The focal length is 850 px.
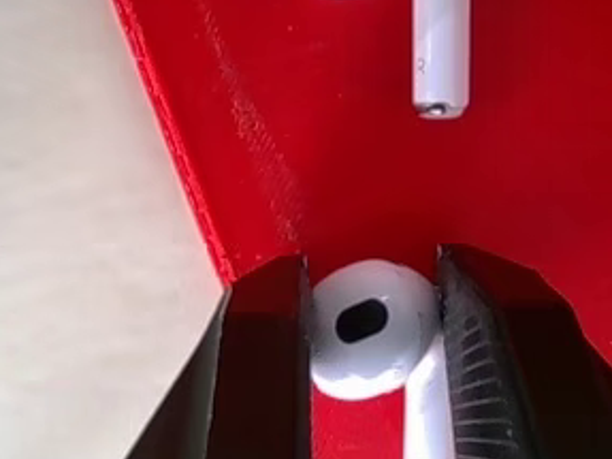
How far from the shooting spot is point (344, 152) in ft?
0.350

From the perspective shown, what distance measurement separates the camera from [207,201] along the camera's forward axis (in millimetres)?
112

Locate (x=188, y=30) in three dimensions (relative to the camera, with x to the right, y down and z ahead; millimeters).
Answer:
(-15, -25, 105)

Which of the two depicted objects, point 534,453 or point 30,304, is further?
point 30,304

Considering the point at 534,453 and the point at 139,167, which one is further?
the point at 139,167

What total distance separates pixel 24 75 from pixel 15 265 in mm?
26

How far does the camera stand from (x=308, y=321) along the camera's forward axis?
0.286 feet

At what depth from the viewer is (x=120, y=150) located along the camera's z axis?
0.352 ft

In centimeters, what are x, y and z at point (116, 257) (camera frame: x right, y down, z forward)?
(-2.5, 0.4, 11.2)

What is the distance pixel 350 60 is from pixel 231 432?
0.052 m

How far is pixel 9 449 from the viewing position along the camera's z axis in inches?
4.74

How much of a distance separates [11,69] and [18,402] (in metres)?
0.046

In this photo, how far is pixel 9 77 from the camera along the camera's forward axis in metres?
0.107

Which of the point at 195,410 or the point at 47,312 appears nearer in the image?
the point at 195,410

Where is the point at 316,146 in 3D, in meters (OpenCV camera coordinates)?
(0.001, -0.011, 0.107)

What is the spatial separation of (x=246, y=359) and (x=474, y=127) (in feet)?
0.153

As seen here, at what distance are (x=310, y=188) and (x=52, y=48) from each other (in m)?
0.037

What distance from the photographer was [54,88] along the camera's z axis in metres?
0.107

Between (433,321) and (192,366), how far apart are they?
33 mm

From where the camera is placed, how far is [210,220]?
112 millimetres

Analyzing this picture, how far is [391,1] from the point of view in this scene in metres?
0.099
